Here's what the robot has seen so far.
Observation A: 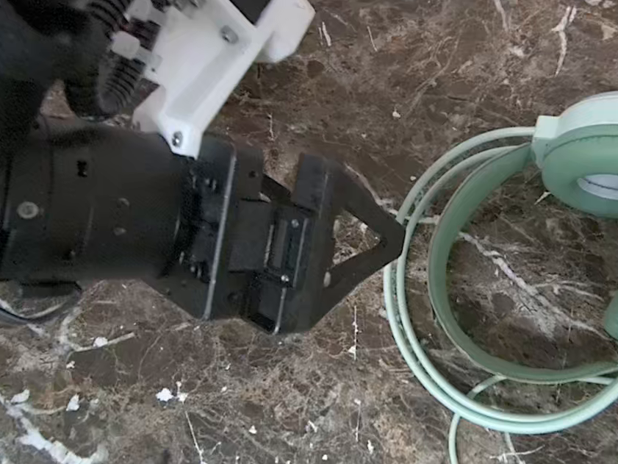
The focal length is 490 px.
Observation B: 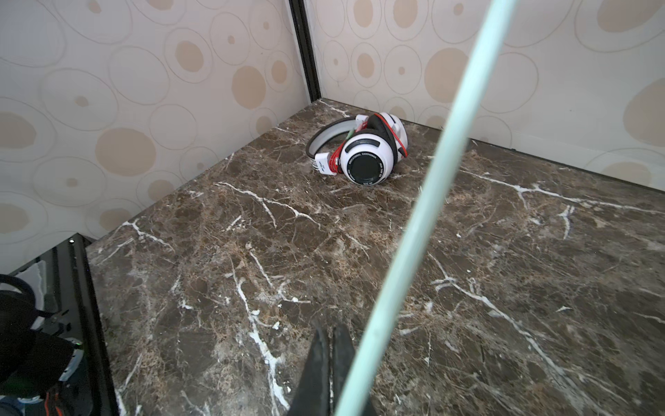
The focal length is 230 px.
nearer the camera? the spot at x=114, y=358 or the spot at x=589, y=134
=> the spot at x=114, y=358
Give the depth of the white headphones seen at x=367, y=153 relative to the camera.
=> approx. 40.0 cm
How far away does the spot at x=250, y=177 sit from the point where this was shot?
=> approx. 55.1 cm
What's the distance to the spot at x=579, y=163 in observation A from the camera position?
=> approx. 26.2 cm
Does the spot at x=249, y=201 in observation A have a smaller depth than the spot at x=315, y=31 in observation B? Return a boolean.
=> true
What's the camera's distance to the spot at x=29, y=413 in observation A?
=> approx. 40.8 cm
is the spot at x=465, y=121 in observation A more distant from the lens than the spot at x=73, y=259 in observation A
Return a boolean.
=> true
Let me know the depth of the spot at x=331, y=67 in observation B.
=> approx. 72.2 cm
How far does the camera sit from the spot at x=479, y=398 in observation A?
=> approx. 31.1 cm
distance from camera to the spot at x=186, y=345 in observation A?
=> approx. 38.8 cm
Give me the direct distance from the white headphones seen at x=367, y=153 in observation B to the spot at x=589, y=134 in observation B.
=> approx. 38.6 cm
